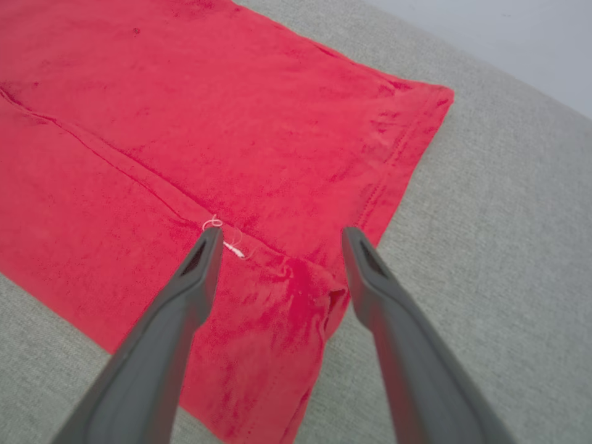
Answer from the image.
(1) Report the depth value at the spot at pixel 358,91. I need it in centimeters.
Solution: 22.6 centimeters.
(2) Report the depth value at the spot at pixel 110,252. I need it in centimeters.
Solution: 15.5 centimeters.
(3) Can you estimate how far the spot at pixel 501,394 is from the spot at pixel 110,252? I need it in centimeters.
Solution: 22.5 centimeters.
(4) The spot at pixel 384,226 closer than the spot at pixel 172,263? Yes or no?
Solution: No.
